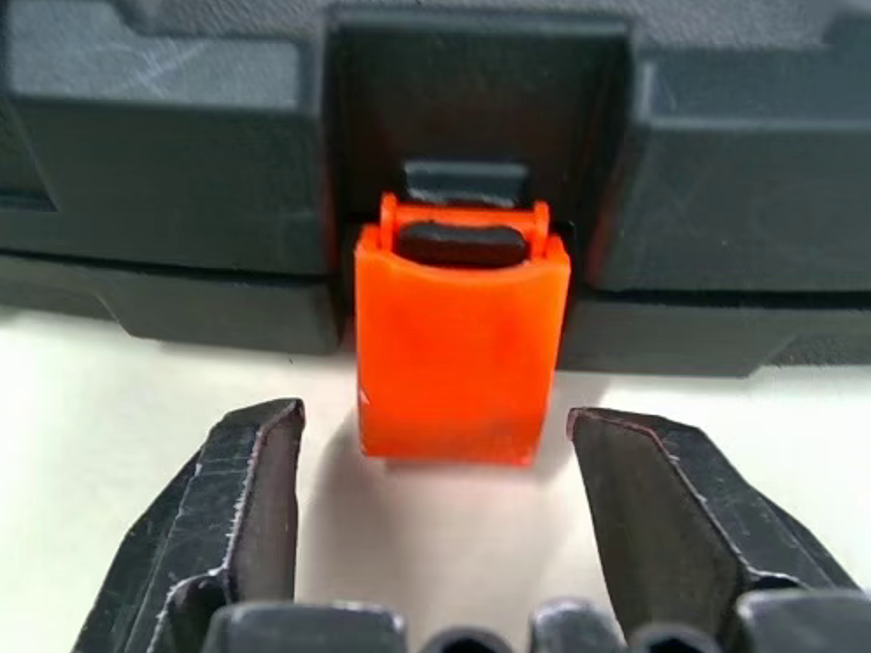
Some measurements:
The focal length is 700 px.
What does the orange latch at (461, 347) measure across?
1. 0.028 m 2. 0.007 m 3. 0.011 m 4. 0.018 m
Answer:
1
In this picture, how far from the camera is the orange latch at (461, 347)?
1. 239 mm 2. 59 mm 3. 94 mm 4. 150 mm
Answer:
3
